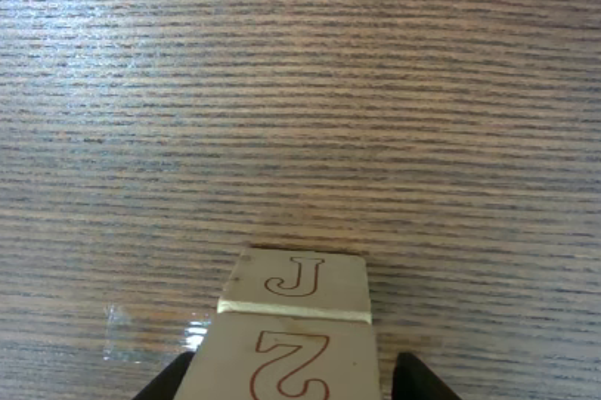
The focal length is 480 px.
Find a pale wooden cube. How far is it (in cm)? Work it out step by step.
Location: (278, 390)
Edge pixels: (187, 373), (379, 393)
Size in pixels = sqrt((379 - 187)^2 + (393 - 373)^2) = 193 px
True size ≈ 3.0 cm
Depth = focal length * true size / size in pixels = 480 * 3.0 / 193 = 7.5 cm
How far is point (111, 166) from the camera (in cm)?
12.0
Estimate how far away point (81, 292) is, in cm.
13.1
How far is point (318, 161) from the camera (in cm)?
11.4
